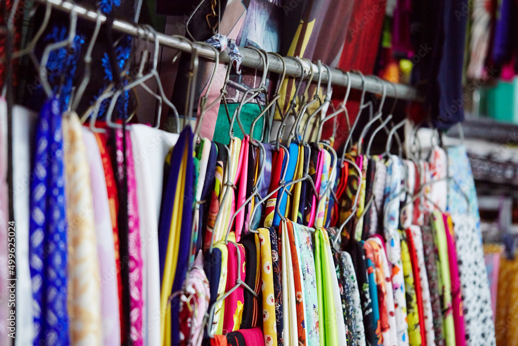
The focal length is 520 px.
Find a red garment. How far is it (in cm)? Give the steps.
Position in the image: (114, 217)
Edge pixels: (103, 134), (125, 338)
Size in the image = √((125 - 103)² + (338 - 134)²) = 205 px
Actual size ≈ 31.9 cm
Depth = focal length · actual size / size in the image = 520 · 31.9 / 205 = 80.9 cm
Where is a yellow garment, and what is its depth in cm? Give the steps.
Position in the image: (230, 194)
Edge pixels: (218, 240), (236, 138)
Size in the image = √((236 - 218)² + (240 - 138)²) = 104 px
Actual size ≈ 18.8 cm
Depth = focal length · actual size / size in the image = 520 · 18.8 / 104 = 94.0 cm
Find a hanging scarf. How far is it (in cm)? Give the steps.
Position in the image: (215, 195)
Edge pixels: (206, 250), (222, 145)
Size in the image = √((222 - 206)² + (250 - 145)²) = 106 px
Actual size ≈ 18.8 cm
Depth = focal length · actual size / size in the image = 520 · 18.8 / 106 = 92.2 cm
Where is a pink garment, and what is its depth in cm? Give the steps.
Position in the image: (242, 185)
Edge pixels: (238, 240), (246, 135)
Size in the image = √((246 - 238)² + (240 - 135)²) = 105 px
Actual size ≈ 19.6 cm
Depth = focal length · actual size / size in the image = 520 · 19.6 / 105 = 97.1 cm
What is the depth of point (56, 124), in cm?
74.1
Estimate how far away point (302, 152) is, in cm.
104.5
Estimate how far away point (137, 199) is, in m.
0.84
